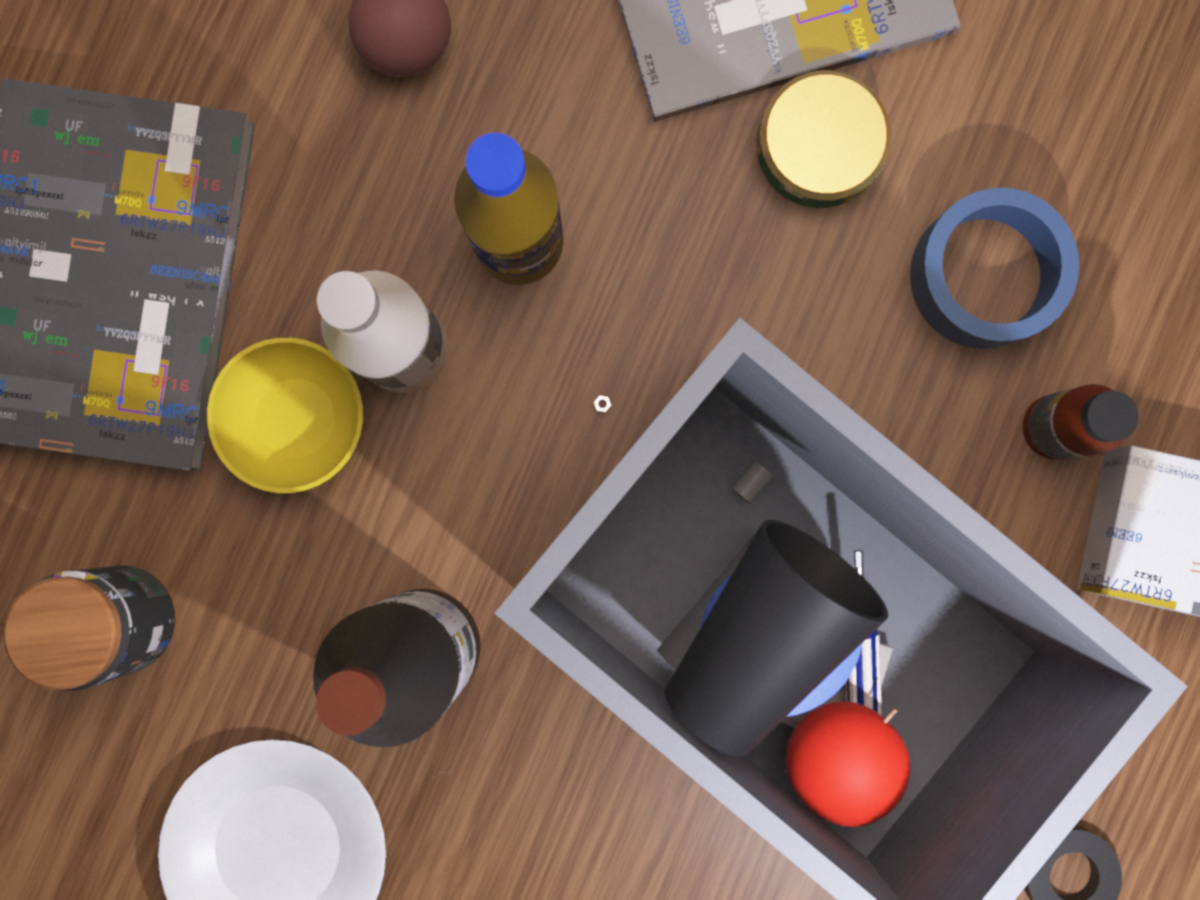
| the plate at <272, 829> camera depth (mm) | 1005 |
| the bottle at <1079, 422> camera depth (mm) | 921 |
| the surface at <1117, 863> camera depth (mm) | 989 |
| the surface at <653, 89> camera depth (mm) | 1012 |
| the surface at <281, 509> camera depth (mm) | 1017 |
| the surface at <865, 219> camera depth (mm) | 1025 |
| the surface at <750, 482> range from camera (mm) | 998 |
